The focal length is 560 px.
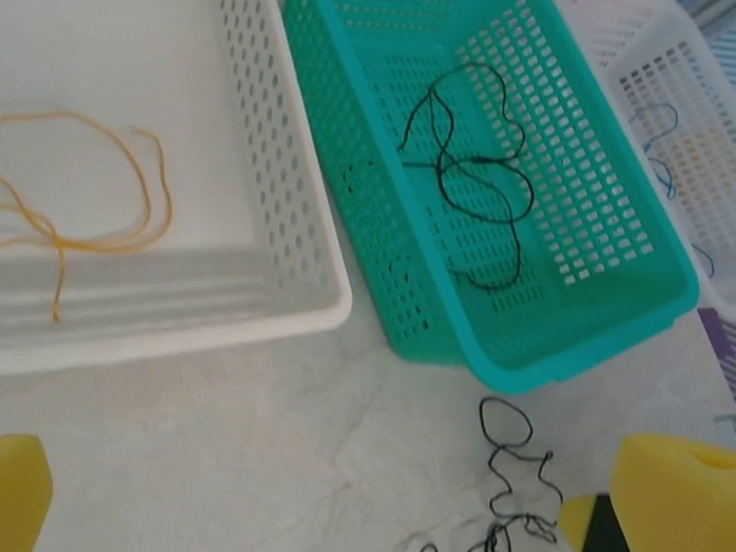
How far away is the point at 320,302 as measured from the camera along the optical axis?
31.2cm

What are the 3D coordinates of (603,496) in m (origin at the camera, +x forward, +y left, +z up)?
(0.323, -0.129, -0.121)

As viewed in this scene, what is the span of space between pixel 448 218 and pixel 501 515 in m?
0.23

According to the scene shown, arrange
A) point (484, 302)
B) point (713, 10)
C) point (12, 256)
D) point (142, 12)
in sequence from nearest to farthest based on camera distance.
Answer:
point (12, 256), point (142, 12), point (484, 302), point (713, 10)

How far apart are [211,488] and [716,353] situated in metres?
0.63

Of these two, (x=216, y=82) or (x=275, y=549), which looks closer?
(x=275, y=549)

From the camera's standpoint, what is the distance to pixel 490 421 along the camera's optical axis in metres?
0.43

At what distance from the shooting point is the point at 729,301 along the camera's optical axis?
1.628ft

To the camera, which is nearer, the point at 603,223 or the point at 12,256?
the point at 12,256

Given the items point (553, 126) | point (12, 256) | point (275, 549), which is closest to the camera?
point (12, 256)

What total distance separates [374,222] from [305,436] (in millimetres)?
143

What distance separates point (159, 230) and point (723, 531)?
0.32m

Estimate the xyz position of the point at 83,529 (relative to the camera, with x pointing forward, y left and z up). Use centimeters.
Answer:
(26.8, 13.9, -12.4)

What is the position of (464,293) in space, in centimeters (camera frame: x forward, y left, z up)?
(45.7, -7.6, -1.4)

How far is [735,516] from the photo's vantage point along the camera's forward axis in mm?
72

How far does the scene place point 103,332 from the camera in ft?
0.98

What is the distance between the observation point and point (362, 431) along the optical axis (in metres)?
0.37

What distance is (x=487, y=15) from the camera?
525mm

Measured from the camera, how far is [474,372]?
0.30 metres

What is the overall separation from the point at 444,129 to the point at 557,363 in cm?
26.1

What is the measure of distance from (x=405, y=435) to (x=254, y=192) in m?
0.19

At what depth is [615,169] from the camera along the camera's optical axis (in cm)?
47.3

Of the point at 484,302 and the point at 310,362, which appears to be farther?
the point at 484,302
